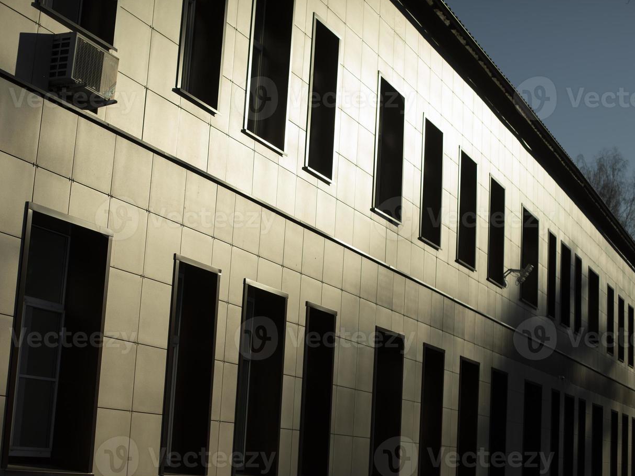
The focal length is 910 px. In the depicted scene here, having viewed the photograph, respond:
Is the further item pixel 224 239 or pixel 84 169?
pixel 224 239

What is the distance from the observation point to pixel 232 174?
35.6 ft

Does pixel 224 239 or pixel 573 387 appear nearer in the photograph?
pixel 224 239

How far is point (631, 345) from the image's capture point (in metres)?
37.7

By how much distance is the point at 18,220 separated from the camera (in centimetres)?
765

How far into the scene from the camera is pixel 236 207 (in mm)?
10906

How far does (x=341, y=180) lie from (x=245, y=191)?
280cm

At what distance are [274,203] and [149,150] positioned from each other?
2715 mm

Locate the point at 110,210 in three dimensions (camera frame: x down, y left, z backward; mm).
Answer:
(-267, 2011, -8791)

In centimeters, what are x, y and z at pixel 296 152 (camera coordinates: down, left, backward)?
(-116, 29, -1234)

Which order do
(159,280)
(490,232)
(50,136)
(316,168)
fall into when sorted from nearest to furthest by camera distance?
(50,136), (159,280), (316,168), (490,232)

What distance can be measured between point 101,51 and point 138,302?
99.5 inches

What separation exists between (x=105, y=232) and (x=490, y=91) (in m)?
13.8

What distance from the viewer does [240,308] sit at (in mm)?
10935

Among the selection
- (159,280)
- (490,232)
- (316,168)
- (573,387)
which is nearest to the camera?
(159,280)

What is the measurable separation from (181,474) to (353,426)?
164 inches

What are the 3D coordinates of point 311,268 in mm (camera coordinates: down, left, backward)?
(417, 88, -12590)

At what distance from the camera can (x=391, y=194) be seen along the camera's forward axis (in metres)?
15.8

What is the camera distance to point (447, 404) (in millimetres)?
17304

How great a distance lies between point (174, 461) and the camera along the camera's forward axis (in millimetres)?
10000

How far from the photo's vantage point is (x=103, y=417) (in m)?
8.56

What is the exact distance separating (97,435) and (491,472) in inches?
547

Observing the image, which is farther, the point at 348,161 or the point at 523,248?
the point at 523,248
